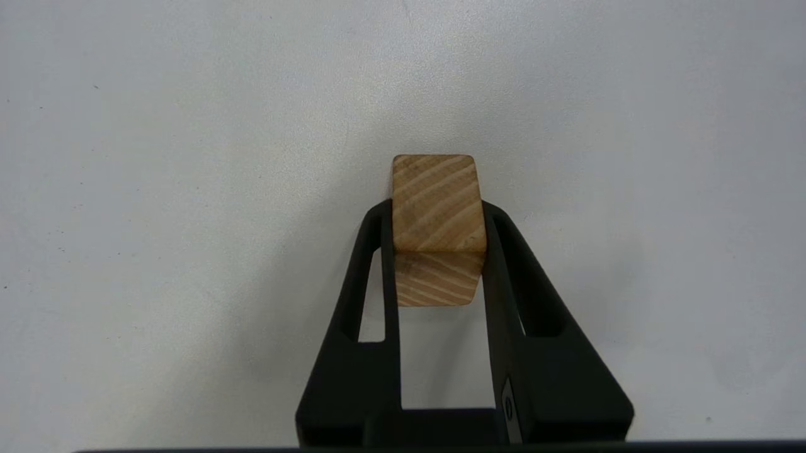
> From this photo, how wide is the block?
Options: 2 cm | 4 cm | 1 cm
2 cm
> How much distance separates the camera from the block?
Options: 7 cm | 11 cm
11 cm
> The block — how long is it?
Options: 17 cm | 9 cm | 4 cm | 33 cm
4 cm
